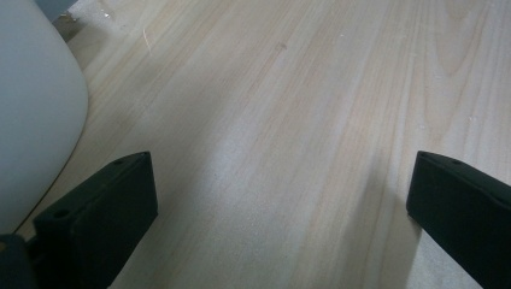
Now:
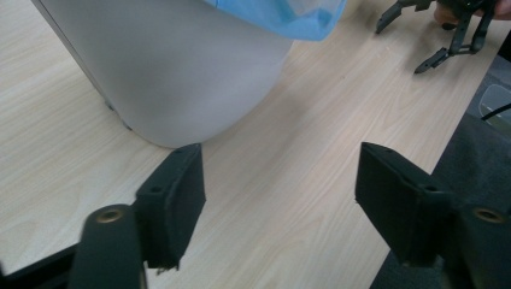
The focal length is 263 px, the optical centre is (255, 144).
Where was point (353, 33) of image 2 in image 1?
out of view
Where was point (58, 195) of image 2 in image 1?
out of view
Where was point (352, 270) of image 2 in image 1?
out of view
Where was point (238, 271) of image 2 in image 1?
out of view
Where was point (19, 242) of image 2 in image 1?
out of view
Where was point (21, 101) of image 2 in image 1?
out of view
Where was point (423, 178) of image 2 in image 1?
on the gripper
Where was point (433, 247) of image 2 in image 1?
on the gripper
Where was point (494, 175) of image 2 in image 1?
out of view
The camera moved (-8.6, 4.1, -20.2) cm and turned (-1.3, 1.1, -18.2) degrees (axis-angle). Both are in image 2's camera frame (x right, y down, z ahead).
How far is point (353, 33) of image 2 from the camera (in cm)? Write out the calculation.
Match in image 1: out of view, so can't triangulate
Depth by eye ≈ 37.4 cm
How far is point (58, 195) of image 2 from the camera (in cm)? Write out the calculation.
Match in image 1: out of view, so can't triangulate
Depth by eye ≈ 22.3 cm
